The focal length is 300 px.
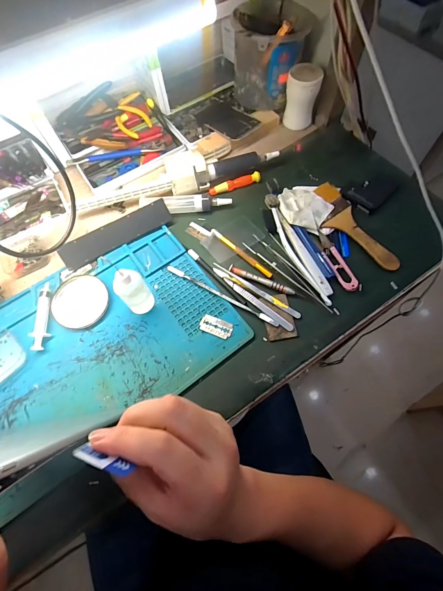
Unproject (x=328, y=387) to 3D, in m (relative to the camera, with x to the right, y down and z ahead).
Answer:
(0.394, 0.338, 1.089)

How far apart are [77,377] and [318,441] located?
0.926 m

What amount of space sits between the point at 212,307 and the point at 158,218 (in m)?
0.164

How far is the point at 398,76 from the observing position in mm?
925

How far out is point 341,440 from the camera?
97.2 cm

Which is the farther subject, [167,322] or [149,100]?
[149,100]

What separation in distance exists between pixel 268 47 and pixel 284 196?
0.221 m

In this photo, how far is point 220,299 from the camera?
0.398m

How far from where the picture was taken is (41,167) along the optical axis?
50.1cm

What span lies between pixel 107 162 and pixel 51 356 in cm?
34.8

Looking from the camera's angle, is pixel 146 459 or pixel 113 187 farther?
pixel 113 187

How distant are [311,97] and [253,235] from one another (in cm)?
26.1

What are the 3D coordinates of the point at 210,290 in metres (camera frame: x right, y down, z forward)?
(-0.015, -0.007, 0.404)

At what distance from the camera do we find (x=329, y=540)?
29.1 cm

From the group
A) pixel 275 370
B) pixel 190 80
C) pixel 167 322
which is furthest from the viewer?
pixel 190 80

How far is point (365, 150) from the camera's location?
51.7cm

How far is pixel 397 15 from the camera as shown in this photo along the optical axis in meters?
0.870

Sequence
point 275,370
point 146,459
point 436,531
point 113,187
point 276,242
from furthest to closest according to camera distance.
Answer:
point 436,531 → point 113,187 → point 276,242 → point 275,370 → point 146,459

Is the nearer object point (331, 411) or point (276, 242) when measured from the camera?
point (276, 242)

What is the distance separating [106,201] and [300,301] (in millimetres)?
328

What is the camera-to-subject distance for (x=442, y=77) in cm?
86.0

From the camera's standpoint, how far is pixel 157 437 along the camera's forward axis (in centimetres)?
17.6

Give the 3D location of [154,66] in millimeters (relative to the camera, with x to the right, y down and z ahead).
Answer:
(-107, -369, 477)
